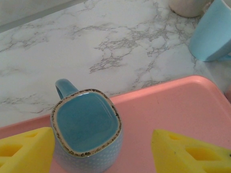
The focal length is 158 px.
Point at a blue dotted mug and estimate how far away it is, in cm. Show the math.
Pixel: (86, 132)
Edge pixels: (51, 125), (122, 135)
Size in the image = sqrt((122 - 51)**2 + (135 - 125)**2) = 72 px
Physical size ~ 5.4 cm
Depth = focal length * physical size / size in the image = 158 * 5.4 / 72 = 11.9 cm
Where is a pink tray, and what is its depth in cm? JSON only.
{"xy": [162, 108], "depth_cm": 24.5}
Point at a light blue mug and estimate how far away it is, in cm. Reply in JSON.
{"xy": [214, 32], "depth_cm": 24.9}
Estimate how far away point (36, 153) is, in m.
0.07
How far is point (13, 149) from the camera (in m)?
0.07
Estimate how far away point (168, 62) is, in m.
0.30
